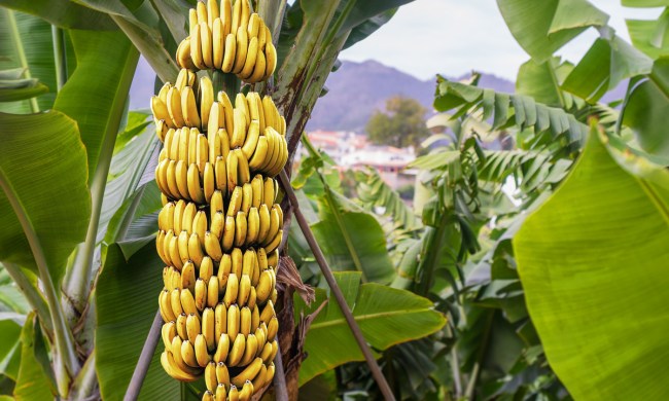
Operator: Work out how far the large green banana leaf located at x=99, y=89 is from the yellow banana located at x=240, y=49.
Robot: That's roughly 1165 mm.
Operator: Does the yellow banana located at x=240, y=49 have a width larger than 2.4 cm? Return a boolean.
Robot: true
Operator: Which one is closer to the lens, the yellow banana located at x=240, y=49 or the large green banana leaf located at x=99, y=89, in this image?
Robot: The yellow banana is in front.
